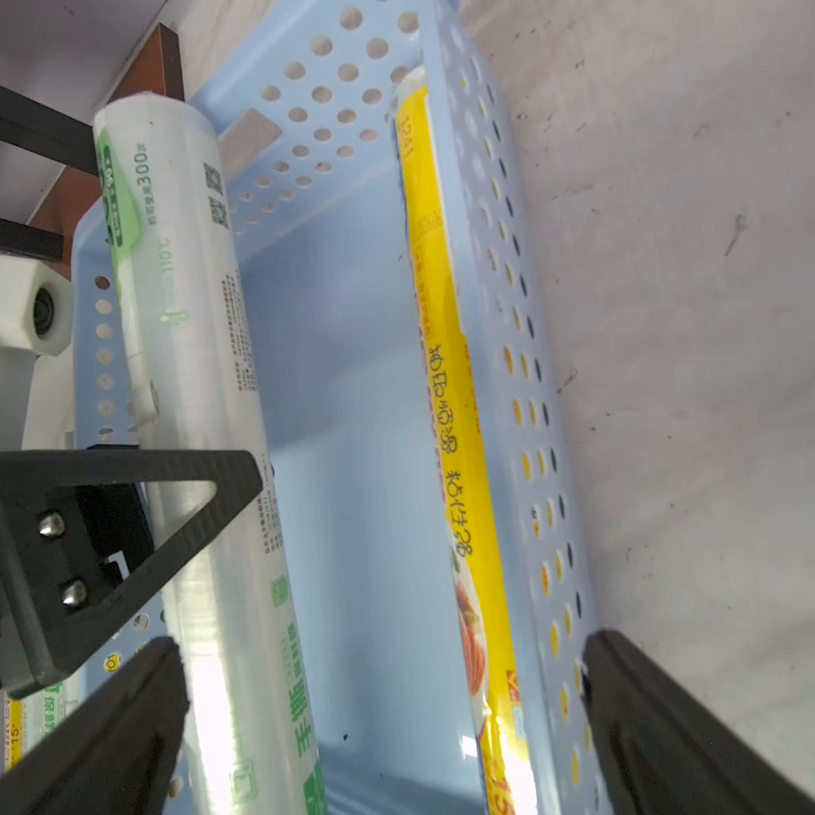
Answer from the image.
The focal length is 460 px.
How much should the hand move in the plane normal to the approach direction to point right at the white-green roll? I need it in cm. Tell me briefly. Slide 4.7 cm left and 8.4 cm down.
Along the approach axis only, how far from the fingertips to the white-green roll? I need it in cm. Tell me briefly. Estimated 3.3 cm.
